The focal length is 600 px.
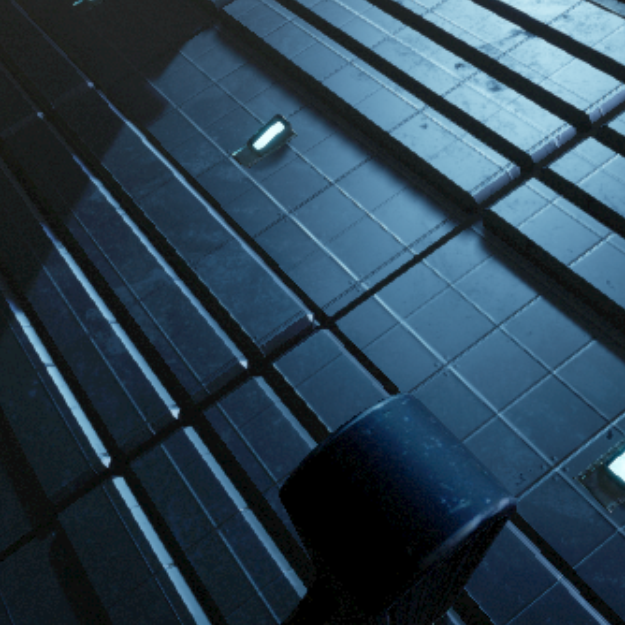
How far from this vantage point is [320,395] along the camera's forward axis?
635 centimetres

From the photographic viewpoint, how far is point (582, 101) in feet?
26.9

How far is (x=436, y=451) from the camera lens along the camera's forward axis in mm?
2178

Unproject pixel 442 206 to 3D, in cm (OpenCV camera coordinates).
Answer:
(159, -125, 785)

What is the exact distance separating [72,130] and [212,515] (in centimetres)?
659

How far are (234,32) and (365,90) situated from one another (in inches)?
114

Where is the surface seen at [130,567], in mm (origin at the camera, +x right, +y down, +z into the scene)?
(-1813, 2538, 5532)

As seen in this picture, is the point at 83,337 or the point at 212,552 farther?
the point at 83,337

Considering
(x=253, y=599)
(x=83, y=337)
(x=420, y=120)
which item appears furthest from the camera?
(x=420, y=120)

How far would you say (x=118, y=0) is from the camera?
11.5 meters

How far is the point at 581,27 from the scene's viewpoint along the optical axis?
8992mm

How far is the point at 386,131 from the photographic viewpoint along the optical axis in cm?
841

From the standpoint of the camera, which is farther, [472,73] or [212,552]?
[472,73]

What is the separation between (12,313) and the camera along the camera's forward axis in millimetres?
7532

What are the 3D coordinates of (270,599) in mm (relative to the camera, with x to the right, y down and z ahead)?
(-395, 2675, 5227)

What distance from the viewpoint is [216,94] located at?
31.8 feet

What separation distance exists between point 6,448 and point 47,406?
0.73m

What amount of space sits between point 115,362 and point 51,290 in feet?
5.08

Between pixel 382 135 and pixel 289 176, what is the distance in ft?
4.41

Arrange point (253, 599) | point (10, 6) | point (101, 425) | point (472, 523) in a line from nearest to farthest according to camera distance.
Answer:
point (472, 523)
point (253, 599)
point (101, 425)
point (10, 6)

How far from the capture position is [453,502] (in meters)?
2.04

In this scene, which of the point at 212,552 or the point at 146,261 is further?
the point at 146,261

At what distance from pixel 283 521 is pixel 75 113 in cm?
729
